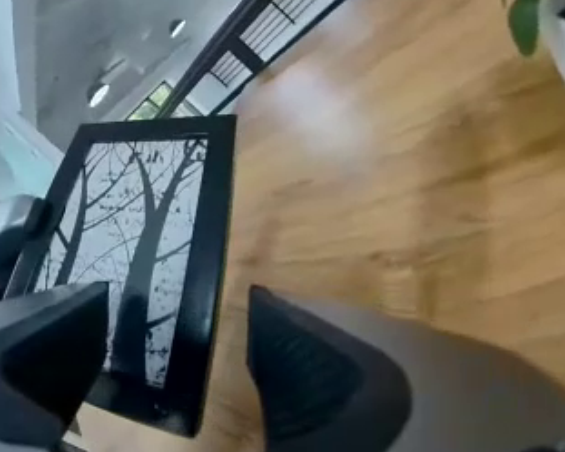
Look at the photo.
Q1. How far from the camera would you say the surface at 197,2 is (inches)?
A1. about 177.0 in

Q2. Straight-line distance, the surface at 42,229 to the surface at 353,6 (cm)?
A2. about 74.2 cm

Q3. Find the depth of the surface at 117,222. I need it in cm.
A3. about 11.7 cm

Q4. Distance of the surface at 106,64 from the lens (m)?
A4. about 3.726 m

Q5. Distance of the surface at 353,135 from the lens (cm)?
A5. about 29.7 cm

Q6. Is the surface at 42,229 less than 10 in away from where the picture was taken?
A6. yep

